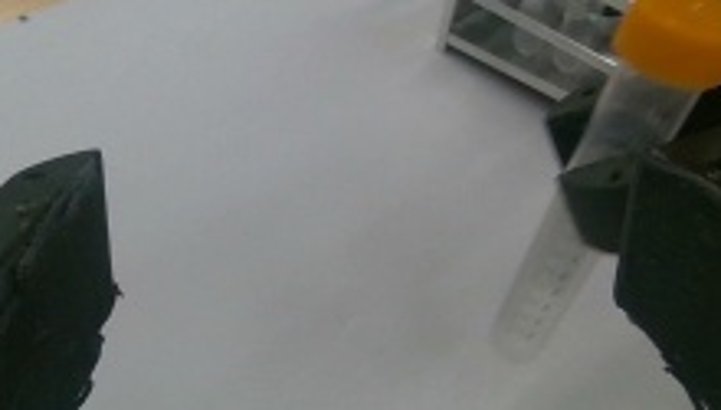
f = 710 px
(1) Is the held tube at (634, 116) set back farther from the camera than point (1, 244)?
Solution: yes
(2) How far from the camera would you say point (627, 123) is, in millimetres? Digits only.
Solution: 145
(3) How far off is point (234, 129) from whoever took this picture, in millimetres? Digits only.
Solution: 325
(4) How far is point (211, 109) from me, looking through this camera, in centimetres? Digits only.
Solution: 33.3
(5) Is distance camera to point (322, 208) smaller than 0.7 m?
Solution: yes
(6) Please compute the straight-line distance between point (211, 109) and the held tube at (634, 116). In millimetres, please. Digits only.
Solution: 228
